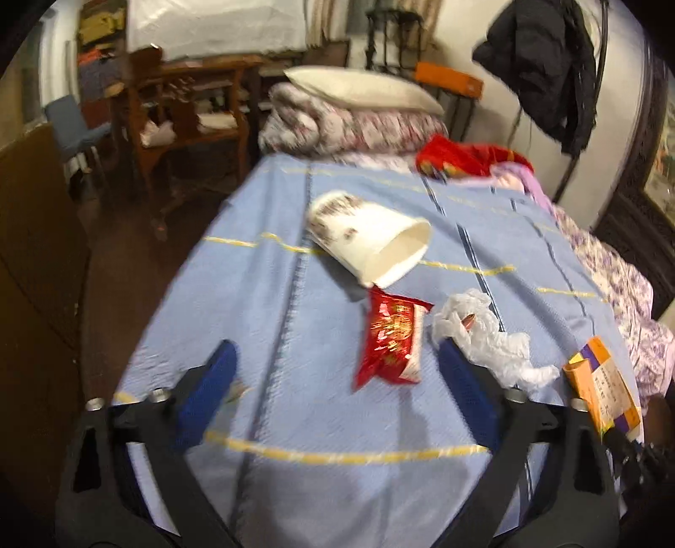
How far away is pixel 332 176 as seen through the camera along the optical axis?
0.32m

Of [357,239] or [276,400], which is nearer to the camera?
[276,400]

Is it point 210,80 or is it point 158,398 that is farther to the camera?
point 210,80

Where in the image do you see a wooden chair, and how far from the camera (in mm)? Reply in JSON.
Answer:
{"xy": [190, 118], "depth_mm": 648}

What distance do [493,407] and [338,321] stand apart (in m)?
0.12

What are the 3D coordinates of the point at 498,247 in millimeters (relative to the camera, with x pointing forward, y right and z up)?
(250, 179, 25)

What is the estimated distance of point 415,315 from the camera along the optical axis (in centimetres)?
14.9

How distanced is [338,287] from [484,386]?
0.436 ft

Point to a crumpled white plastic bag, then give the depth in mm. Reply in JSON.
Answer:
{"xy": [486, 337], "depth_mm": 135}

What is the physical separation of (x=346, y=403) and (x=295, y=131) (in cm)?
89.2

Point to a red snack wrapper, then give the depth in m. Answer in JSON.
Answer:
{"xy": [389, 337], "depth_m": 0.140}

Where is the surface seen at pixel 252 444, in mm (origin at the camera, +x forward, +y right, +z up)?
(109, -45, -92)

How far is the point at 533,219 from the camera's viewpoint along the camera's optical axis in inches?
12.77

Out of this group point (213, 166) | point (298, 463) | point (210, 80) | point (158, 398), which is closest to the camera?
point (158, 398)

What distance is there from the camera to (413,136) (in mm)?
963

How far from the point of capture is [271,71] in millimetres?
2221

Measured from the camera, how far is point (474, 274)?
217 millimetres

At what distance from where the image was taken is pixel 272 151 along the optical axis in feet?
3.23

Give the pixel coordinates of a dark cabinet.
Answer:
(37, 253)

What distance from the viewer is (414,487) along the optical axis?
9.7 cm

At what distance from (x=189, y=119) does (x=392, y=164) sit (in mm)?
707

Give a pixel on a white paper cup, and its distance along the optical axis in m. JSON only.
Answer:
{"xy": [367, 240], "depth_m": 0.172}
